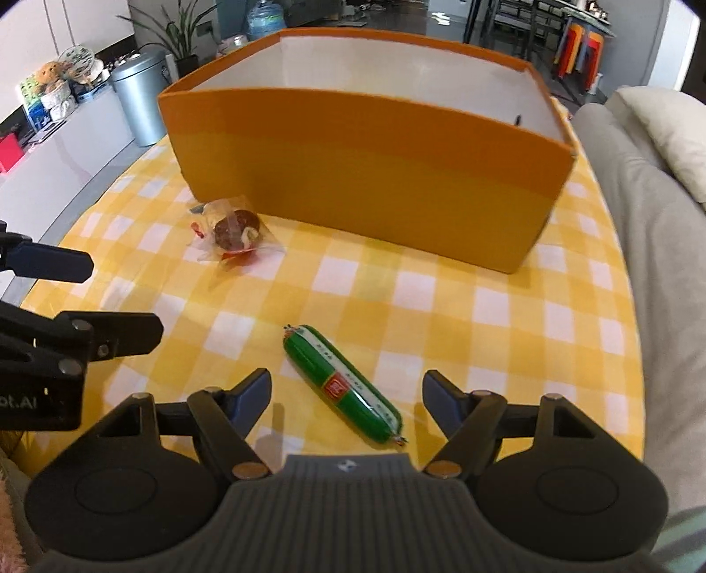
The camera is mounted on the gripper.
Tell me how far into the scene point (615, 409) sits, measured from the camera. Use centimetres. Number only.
17.0
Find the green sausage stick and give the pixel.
(344, 384)
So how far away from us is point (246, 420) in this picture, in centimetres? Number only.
10.6
